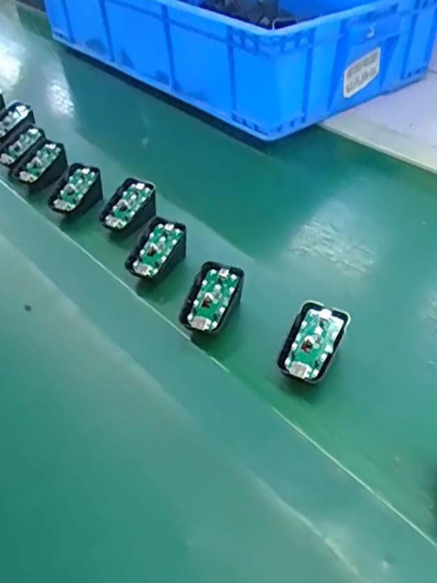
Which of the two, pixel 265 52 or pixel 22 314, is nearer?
pixel 22 314

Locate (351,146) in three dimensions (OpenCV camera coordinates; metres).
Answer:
(0.197, -0.215, 0.793)

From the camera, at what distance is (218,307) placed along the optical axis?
0.494 m

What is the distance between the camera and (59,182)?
26.96 inches

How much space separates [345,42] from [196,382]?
0.531 meters

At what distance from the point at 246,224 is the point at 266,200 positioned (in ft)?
0.157

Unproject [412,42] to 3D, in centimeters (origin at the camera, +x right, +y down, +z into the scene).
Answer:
(30.9, -39.6, 84.7)

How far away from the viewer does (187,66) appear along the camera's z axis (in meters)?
0.831

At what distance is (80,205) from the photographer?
64.8 centimetres

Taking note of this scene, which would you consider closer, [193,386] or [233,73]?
[193,386]

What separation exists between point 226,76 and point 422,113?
0.310 metres

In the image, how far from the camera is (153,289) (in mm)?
560

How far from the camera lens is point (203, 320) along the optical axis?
1.598 feet

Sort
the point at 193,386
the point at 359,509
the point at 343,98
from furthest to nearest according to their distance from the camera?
the point at 343,98
the point at 193,386
the point at 359,509

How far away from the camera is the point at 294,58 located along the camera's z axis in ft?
2.274

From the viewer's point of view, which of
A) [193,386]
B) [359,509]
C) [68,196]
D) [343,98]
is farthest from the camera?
[343,98]

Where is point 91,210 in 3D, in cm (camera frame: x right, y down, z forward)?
(-15.0, -9.6, 64.9)

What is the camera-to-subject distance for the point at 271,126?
29.46 inches

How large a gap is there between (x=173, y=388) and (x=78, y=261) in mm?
173

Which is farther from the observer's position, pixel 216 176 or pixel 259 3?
pixel 259 3

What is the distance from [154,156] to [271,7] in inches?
20.71

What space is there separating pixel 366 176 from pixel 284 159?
12.5cm

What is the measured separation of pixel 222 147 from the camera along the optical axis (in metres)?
0.810
